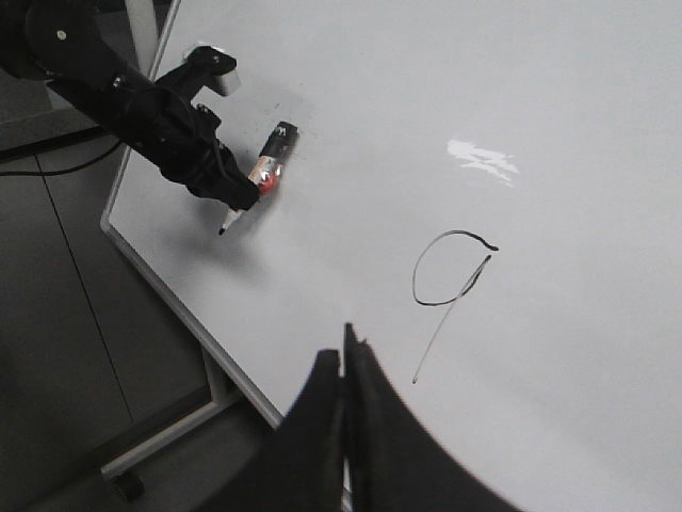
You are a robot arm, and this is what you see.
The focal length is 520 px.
(1) Find the depth of pixel <220, 273>. I need it in centimeters.
Solution: 64.7
(2) How far is pixel <444, 419> to pixel <58, 206> in centimeters?
Solution: 74.6
(3) Tell me how far into the scene pixel <444, 419> sits, measured from the camera. I need it in centimeters.
Solution: 42.9
(4) Find the depth of pixel <243, 415>. I need it in centimeters.
Solution: 142.4
(5) So is pixel <617, 476> further from the camera than 20 cm, would you say? Yes or no?
Solution: Yes
(6) Give the depth of pixel <58, 206> relative to the camera. I need it in centimeters.
Solution: 88.4
(7) Which object, pixel <340, 159> or pixel <424, 358>, has more distance to the camera?
Solution: pixel <340, 159>
